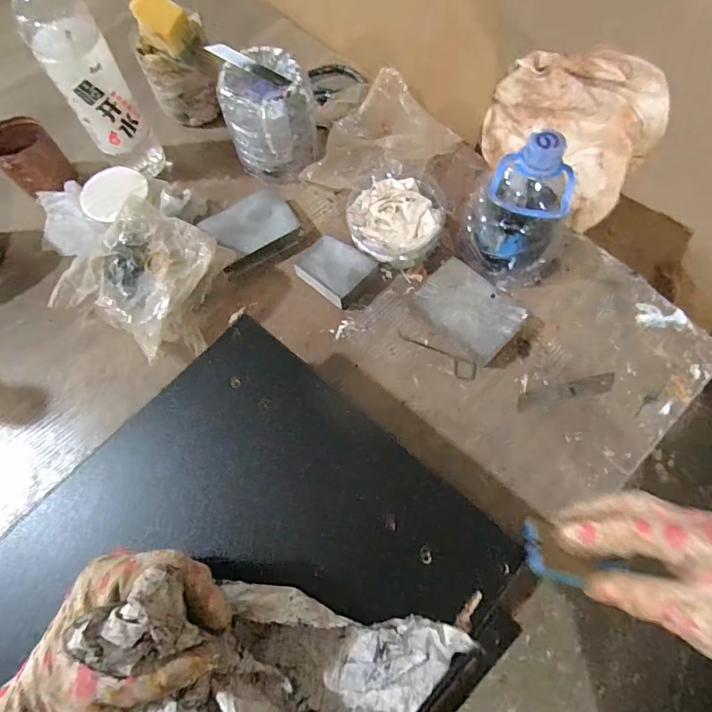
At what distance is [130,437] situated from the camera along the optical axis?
342 mm

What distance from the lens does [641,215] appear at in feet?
1.986

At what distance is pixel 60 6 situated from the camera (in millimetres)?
402

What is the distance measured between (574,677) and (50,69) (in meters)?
1.497

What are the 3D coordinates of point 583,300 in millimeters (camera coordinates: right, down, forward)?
(236, -57, 466)

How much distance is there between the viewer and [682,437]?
4.396ft

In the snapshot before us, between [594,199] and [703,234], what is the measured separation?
90.3 cm

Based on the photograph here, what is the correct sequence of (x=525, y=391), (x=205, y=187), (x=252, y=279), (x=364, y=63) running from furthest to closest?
(x=364, y=63) → (x=205, y=187) → (x=252, y=279) → (x=525, y=391)

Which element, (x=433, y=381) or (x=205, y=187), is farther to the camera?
(x=205, y=187)

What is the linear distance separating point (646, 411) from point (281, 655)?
0.372 meters

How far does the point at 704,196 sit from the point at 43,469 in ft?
4.645

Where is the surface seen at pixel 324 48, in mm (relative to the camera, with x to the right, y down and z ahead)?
(-43, -424, 621)

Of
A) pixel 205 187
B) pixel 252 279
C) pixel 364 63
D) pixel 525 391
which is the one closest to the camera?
pixel 525 391

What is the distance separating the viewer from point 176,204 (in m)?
0.488

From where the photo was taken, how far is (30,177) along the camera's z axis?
530mm

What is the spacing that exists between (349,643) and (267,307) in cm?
31.6

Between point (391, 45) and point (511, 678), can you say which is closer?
point (391, 45)

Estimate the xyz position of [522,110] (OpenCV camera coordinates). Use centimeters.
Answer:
(17.9, -26.5, 48.5)

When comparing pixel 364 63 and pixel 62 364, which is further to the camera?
pixel 364 63

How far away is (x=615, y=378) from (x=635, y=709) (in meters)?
1.084

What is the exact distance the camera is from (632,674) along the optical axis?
1071 millimetres

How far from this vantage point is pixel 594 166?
0.480m

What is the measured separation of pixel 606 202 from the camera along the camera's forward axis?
48.3 centimetres
